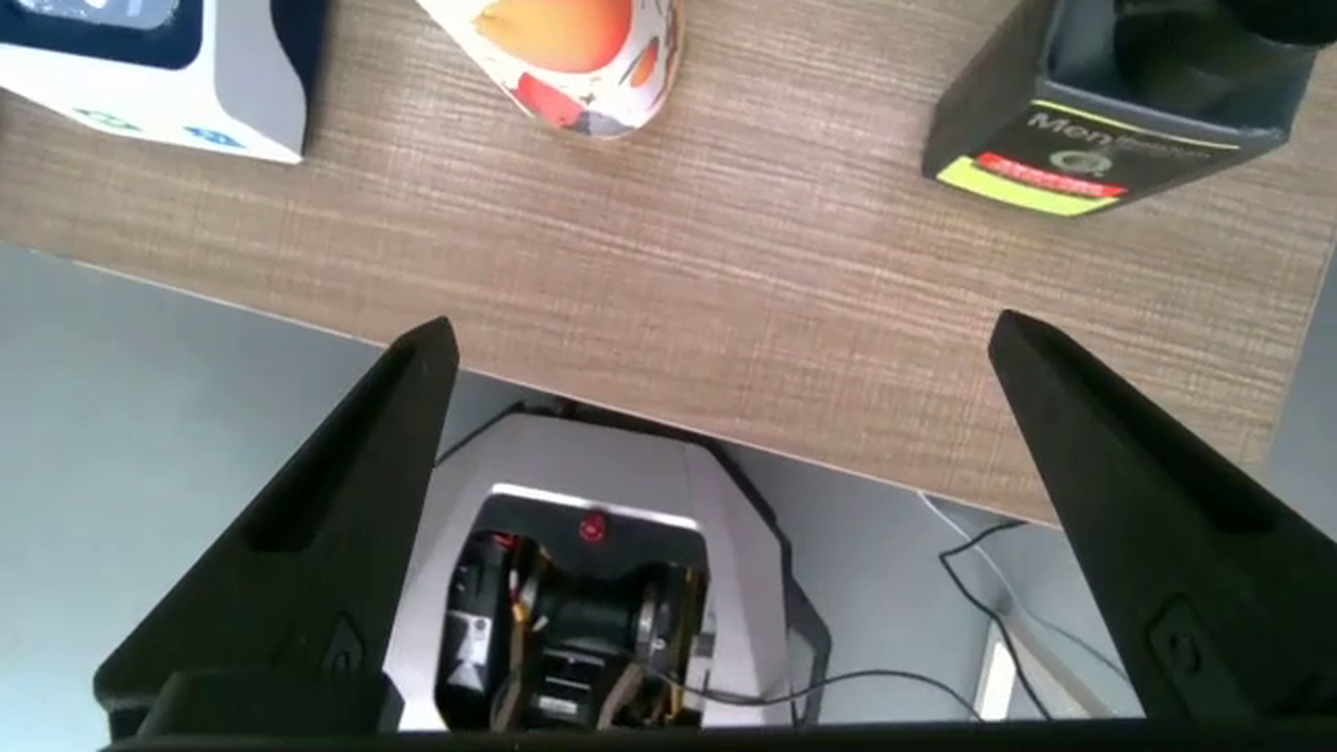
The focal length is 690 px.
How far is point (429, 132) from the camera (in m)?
0.280
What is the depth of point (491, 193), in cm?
27.8
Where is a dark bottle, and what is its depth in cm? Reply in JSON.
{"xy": [1106, 105], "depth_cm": 16.3}
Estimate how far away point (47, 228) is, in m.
0.299
